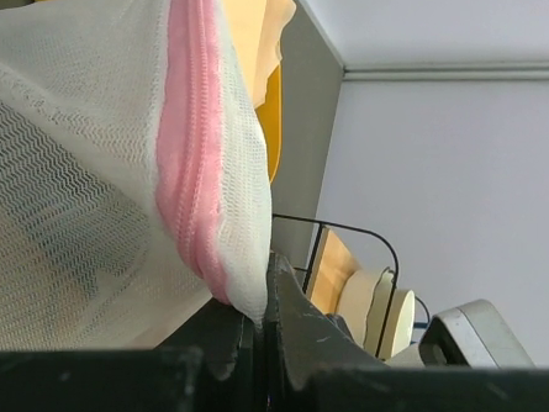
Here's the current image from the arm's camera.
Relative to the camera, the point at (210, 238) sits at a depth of 8.6 cm.
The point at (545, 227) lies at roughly 83.9 cm from the camera.
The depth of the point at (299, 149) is 84.7 cm.
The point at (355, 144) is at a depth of 102.2 cm.
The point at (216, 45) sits 9.9 cm from the camera.
